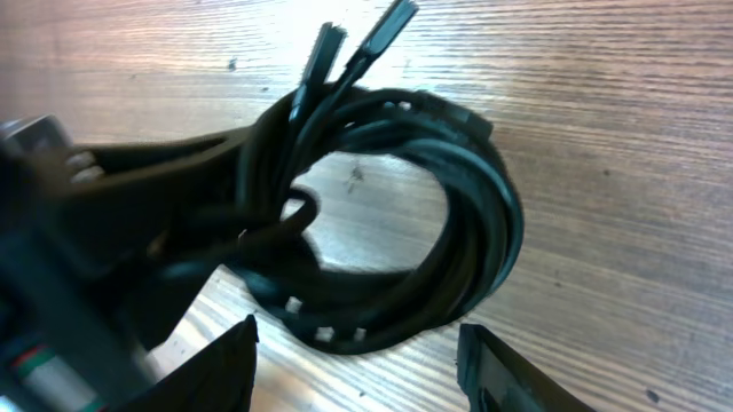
**Question:** Estimate, in the real 3D scene, the distance from pixel x=478, y=213 to pixel x=486, y=104.
**Answer:** 0.093 meters

**Question:** Depth estimate for pixel x=180, y=88, please.
**Answer:** 0.330 meters

**Question:** what depth is pixel x=249, y=341 at
**Answer:** 0.088 meters

**Question:** Pixel x=459, y=79 and pixel x=285, y=29: how much farther off is the second one?
**Answer:** 0.057 meters

**Question:** Camera distance of pixel x=486, y=104?
**Answer:** 0.196 meters

**Question:** In the actual world, pixel x=285, y=29 is how far from pixel x=475, y=263?
**Answer:** 0.215 meters

**Question:** Give me the direct distance from pixel x=249, y=341 to pixel x=459, y=79.
**Answer:** 0.172 meters

**Question:** How far into the scene is pixel x=478, y=213, counting from the camera?
**Answer:** 0.127 meters

